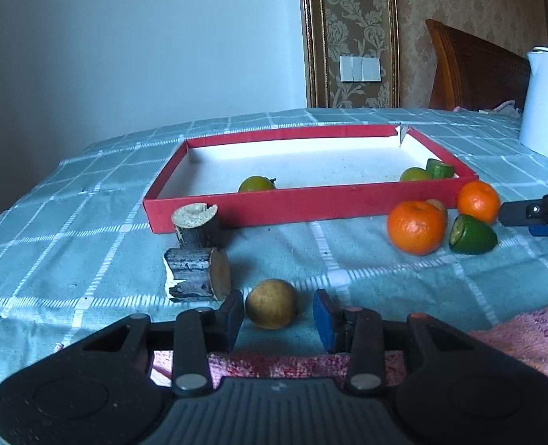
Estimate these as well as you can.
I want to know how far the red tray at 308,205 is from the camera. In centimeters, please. 24.3 cm
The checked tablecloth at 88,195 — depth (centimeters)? 35.2 cm
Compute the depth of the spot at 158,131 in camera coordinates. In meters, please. 0.655 m
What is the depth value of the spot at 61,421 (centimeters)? 3.7 cm
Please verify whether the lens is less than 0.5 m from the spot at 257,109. No
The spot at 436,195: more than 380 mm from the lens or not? No
